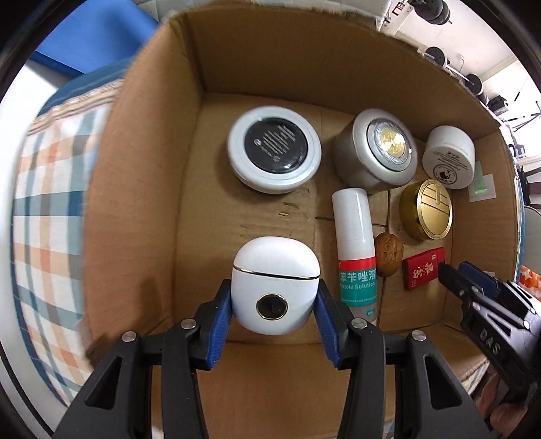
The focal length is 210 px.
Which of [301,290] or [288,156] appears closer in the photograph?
[301,290]

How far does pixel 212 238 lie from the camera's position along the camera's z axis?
156mm

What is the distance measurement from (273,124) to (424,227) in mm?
158

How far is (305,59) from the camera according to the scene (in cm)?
11.7

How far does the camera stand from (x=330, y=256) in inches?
6.49

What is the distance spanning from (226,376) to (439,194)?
24.1cm

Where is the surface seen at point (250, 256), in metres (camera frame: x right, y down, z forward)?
(-0.011, 0.015, 0.102)

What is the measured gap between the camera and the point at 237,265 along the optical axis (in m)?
0.104

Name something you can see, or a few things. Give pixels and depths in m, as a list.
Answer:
- box [135, 202]: 0.092 m
- white case [275, 288]: 0.099 m
- tube [355, 256]: 0.145 m

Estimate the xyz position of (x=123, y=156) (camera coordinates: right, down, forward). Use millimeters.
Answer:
(-71, -33, 75)

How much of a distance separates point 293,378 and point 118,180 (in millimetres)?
158

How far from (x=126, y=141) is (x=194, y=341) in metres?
0.094

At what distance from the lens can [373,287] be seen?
0.473 feet

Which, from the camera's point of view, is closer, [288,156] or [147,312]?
[147,312]

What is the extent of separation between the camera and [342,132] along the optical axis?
146 millimetres

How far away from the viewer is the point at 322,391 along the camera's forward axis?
3.92 inches

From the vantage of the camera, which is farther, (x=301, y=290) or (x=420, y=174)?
(x=420, y=174)

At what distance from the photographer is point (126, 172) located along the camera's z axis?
0.262ft
